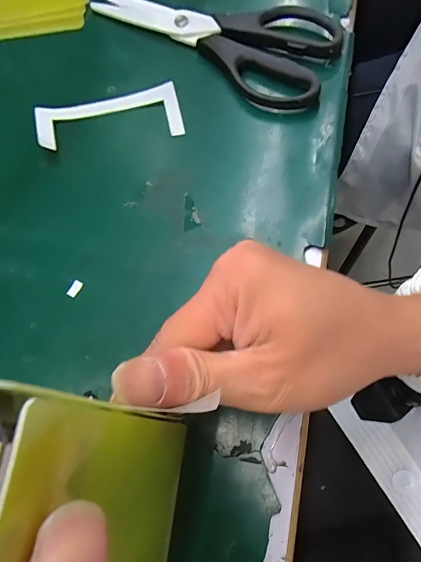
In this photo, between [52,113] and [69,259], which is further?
[52,113]

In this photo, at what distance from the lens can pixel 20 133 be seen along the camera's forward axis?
294 mm

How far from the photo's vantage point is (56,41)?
13.15 inches

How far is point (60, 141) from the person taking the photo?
28.7 centimetres

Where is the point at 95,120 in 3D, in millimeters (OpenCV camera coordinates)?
(-76, -106, 294)

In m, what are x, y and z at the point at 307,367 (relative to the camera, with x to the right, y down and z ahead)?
(0.038, 0.034, 0.131)

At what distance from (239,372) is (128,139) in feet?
0.681

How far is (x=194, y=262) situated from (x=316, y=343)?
0.122 meters

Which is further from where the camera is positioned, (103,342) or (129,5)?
(129,5)

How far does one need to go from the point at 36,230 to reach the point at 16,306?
0.169 ft

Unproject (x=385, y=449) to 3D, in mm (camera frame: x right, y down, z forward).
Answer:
(152, 147, 271)

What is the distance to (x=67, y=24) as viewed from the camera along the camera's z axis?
33.7cm

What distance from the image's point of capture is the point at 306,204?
248 millimetres

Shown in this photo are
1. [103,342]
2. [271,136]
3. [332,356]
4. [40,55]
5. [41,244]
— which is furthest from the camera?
[40,55]

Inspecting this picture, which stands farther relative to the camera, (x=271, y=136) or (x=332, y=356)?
(x=271, y=136)

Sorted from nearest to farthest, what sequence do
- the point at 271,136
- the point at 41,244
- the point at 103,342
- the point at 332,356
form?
the point at 332,356, the point at 103,342, the point at 41,244, the point at 271,136

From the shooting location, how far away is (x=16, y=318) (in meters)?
0.233

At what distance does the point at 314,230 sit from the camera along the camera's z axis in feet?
0.783

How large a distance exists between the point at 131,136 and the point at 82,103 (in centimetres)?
4.5

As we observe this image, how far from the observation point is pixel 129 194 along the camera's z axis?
0.266 metres

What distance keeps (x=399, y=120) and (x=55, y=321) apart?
49.4 cm

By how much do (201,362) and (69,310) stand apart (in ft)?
0.423

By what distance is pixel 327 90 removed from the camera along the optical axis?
28.0cm
